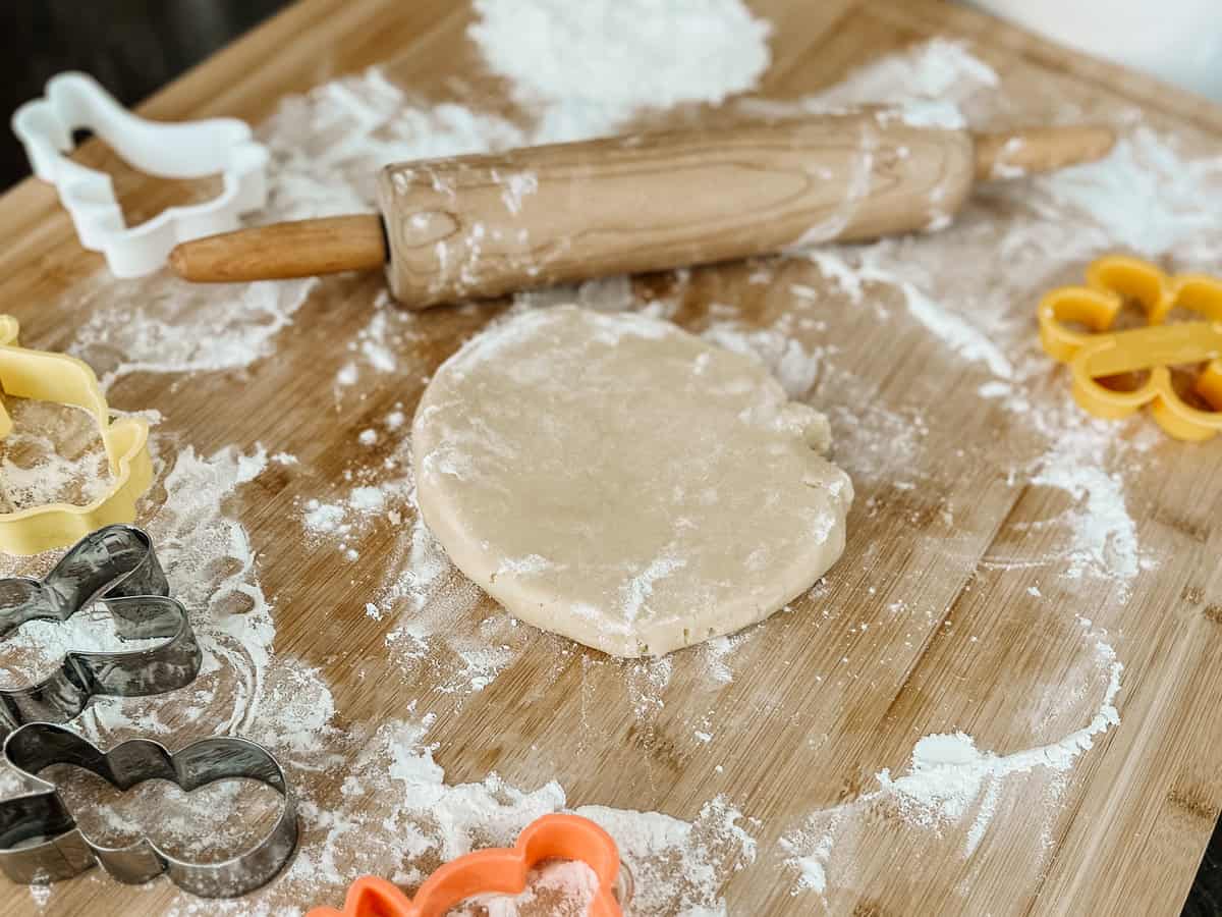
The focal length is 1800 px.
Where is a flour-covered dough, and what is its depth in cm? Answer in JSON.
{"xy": [625, 478], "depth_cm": 67.0}
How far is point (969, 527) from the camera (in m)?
0.696
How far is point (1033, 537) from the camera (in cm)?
69.5
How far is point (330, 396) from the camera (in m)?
0.717
